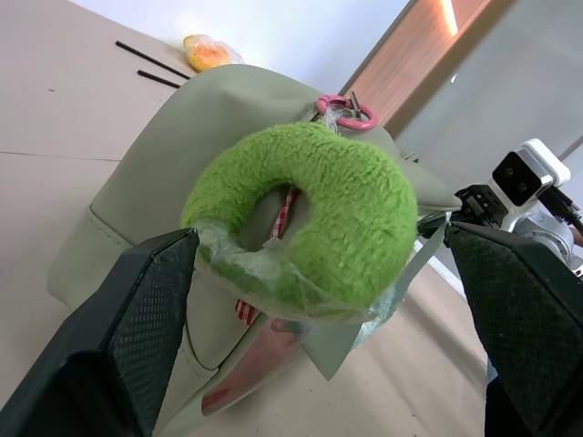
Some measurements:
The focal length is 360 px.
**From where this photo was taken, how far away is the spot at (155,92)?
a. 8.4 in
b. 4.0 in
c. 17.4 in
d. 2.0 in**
c

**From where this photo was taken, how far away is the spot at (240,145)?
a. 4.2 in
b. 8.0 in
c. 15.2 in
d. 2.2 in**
a

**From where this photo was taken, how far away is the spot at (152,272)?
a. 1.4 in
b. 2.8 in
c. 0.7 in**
b

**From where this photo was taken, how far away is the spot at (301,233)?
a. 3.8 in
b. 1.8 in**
a

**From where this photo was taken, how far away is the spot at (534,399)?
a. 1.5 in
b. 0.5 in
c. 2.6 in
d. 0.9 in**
c

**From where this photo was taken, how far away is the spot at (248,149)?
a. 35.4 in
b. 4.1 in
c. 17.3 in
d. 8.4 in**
b

